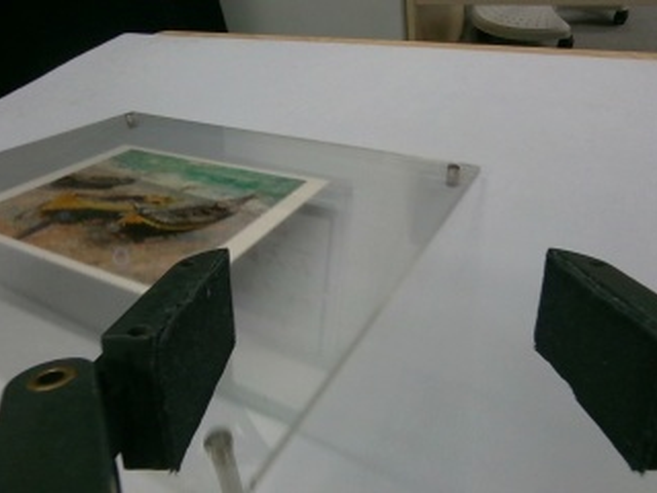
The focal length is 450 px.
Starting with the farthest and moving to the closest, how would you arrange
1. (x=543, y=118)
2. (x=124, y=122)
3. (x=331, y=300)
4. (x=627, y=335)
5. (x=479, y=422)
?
(x=124, y=122), (x=543, y=118), (x=331, y=300), (x=479, y=422), (x=627, y=335)

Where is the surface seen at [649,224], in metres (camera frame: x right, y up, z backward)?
(0.172, 0.012, -0.230)

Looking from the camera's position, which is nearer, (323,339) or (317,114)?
(323,339)

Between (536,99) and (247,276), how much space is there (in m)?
0.259

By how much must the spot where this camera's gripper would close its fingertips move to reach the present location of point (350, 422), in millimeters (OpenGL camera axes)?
(-5, -66, -73)

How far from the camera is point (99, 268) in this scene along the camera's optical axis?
7.99 inches

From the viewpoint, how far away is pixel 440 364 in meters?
0.195

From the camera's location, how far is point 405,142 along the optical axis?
0.326 metres

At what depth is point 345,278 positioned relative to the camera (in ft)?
0.791

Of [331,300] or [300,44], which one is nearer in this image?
[331,300]

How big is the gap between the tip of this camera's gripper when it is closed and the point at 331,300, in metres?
0.122

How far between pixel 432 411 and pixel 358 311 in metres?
0.062

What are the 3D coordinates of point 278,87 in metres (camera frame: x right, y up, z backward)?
(-0.048, 0.153, -0.431)

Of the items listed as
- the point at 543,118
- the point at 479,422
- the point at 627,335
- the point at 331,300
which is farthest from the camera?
the point at 543,118

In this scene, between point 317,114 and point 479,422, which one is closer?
point 479,422

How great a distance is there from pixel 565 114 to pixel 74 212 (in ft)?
1.081

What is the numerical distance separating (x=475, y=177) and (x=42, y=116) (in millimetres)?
449

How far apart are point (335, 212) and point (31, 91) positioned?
467 millimetres

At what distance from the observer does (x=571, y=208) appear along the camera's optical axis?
0.249 meters

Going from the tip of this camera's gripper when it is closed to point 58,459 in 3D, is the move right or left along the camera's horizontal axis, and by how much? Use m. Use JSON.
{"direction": "left", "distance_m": 0.044}

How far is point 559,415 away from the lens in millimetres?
170

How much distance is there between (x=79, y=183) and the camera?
0.287 metres

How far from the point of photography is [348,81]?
0.415 metres

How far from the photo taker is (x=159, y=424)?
69 millimetres

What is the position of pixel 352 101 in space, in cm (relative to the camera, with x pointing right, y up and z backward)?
(2.1, 12.5, -38.5)

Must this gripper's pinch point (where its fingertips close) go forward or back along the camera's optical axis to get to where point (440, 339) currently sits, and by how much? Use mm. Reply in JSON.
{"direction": "forward", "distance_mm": 92}

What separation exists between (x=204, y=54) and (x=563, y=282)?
541 mm
